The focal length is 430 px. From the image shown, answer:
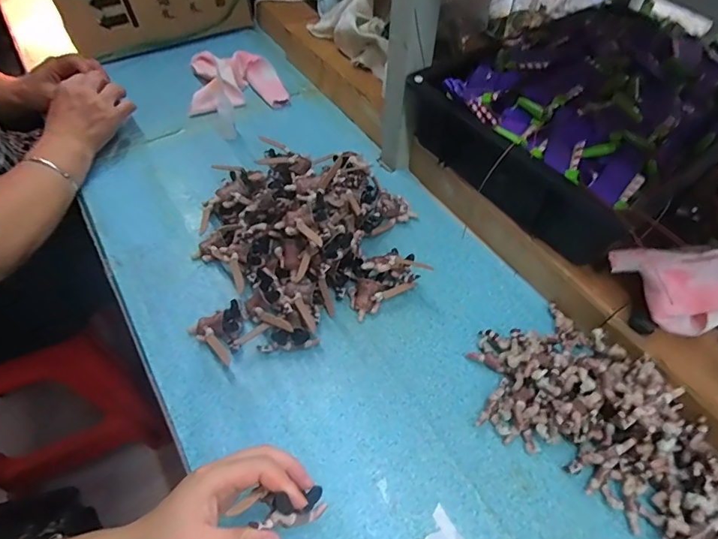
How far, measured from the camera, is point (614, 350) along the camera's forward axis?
42.1 cm

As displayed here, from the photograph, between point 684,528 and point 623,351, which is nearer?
point 684,528

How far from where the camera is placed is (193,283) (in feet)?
1.724

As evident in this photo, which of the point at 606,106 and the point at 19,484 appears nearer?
the point at 606,106

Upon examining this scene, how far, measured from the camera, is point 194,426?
0.418 m

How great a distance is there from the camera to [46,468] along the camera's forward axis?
92.0cm

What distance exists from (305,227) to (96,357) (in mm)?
604

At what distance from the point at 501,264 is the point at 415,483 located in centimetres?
29.0

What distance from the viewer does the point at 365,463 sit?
1.304 feet

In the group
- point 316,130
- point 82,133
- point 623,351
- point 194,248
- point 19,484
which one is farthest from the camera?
point 19,484

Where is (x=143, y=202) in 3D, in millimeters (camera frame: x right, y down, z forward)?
(-287, -88, 598)

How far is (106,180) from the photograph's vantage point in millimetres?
627

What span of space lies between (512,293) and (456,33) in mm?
448

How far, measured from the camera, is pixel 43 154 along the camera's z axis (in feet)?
1.876

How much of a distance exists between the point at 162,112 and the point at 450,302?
0.565 meters

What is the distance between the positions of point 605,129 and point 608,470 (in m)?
0.337

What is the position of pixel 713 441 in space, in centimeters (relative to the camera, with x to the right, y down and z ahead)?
(32.8, 16.0, 37.2)

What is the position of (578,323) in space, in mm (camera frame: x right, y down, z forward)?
(247, 61, 465)

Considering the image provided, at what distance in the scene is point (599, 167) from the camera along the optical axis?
44.1 centimetres

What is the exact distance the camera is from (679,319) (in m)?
0.406

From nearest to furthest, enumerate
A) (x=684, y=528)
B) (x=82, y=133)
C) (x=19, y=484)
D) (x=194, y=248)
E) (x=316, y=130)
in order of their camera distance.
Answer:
(x=684, y=528) < (x=194, y=248) < (x=82, y=133) < (x=316, y=130) < (x=19, y=484)

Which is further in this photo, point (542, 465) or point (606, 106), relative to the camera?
point (606, 106)

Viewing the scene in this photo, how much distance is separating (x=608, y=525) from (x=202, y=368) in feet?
1.367
